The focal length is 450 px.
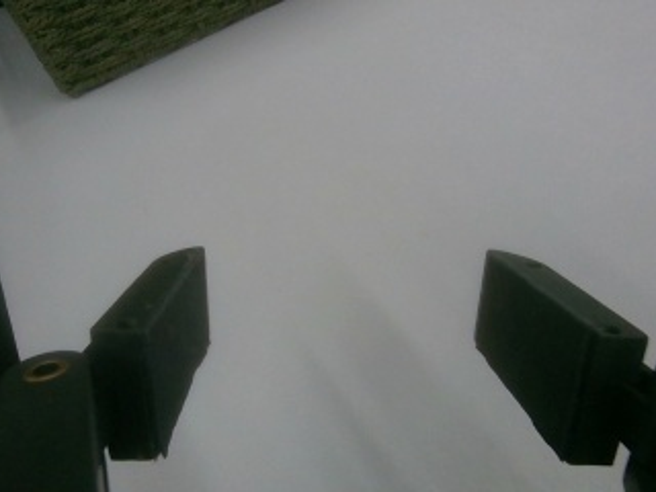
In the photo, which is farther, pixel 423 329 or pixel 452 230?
pixel 452 230

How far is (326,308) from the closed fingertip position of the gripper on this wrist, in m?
0.09

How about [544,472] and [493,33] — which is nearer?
[544,472]

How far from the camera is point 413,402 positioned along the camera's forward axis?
0.18m

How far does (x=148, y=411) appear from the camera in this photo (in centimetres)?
6.8

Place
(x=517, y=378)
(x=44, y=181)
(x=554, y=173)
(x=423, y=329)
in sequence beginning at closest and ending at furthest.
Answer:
1. (x=517, y=378)
2. (x=423, y=329)
3. (x=554, y=173)
4. (x=44, y=181)

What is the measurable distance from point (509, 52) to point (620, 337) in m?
0.29

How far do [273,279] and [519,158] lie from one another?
14.9 cm

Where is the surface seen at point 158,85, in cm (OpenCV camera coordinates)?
(-12.4, -11.7, 31.7)

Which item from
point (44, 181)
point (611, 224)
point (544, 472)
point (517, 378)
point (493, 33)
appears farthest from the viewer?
point (493, 33)

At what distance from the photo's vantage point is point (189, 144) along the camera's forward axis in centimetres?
27.6

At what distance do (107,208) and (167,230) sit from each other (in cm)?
4.5

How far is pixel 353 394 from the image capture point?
180 mm

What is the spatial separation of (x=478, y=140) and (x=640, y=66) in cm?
12.3

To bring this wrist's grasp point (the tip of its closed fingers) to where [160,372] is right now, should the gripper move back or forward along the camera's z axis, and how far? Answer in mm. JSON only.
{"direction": "back", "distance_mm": 41}

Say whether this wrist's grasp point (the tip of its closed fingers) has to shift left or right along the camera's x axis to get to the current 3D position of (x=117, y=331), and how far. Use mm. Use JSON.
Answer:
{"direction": "left", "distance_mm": 35}

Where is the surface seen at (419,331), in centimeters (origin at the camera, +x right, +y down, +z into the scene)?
(3.9, 3.7, 19.4)

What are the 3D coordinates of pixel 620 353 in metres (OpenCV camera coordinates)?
(0.045, 0.017, 0.071)

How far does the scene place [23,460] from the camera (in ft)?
0.16

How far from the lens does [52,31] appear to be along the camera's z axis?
0.28 m

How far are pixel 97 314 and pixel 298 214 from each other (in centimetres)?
11.2

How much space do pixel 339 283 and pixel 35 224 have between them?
7.10 inches

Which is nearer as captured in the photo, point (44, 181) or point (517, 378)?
point (517, 378)

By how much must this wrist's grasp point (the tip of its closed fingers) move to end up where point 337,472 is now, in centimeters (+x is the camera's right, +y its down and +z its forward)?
(0.1, 7.5, 5.1)

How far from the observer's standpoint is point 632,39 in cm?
30.4

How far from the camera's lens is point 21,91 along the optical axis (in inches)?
12.84

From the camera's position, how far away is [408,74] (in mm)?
300
